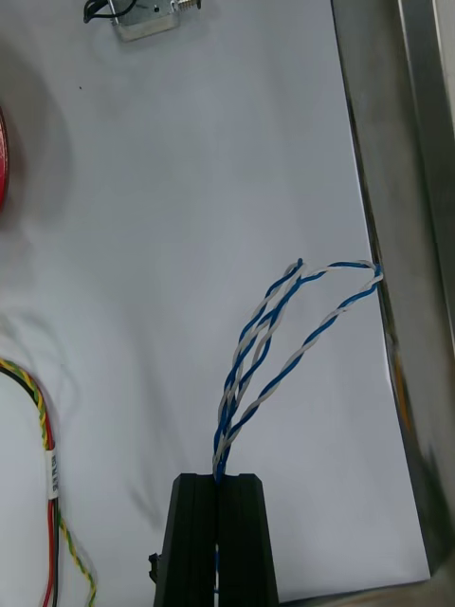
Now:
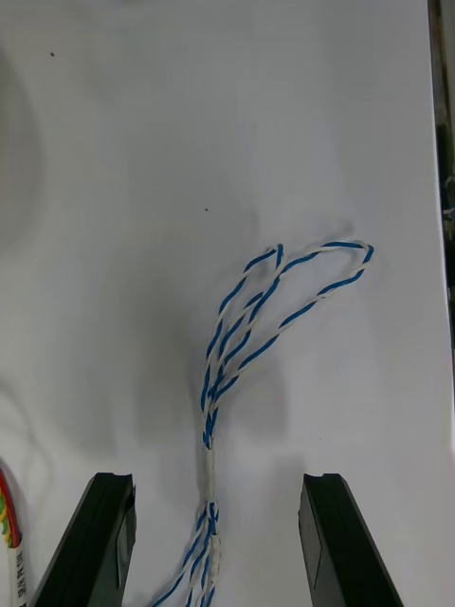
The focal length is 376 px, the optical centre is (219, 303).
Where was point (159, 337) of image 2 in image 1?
[154, 288]
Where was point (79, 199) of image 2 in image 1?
[96, 189]
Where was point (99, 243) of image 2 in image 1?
[110, 220]
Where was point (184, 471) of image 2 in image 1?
[174, 393]
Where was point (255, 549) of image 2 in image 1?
[231, 459]
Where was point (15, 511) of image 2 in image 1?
[50, 423]
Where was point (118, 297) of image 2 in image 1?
[124, 259]
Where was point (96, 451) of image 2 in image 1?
[109, 376]
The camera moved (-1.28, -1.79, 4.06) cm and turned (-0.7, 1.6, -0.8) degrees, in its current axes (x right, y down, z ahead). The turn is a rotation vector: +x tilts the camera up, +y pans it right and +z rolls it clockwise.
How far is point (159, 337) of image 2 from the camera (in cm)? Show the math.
In image 1: (154, 288)
Lens distortion: small
Corrected for the turn = (154, 288) rotated by (0.7, -1.6, 0.8) degrees = (143, 282)
Shift in y = 282 − 337 = -55 px
Pixels from centre = 282 − 303 = -21 px
Depth = (focal length × move down − pixels from centre × move ahead) ÷ shift = (376 × (-1.79) − (-21) × 4.06) ÷ (-55) = (-673.04 − (-85.26)) ÷ (-55) = -587.78 ÷ (-55) = 10.7 cm
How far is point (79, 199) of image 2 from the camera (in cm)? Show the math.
In image 1: (96, 189)
Lens distortion: small
Corrected for the turn = (96, 189) rotated by (0.7, -1.6, 0.8) degrees = (85, 181)
Shift in y = 181 − 199 = -18 px
Pixels from centre = 181 − 303 = -122 px
Depth = (focal length × move down − pixels from centre × move ahead) ÷ shift = (376 × (-1.79) − (-122) × 4.06) ÷ (-18) = (-673.04 − (-495.32)) ÷ (-18) = -177.72 ÷ (-18) = 9.9 cm
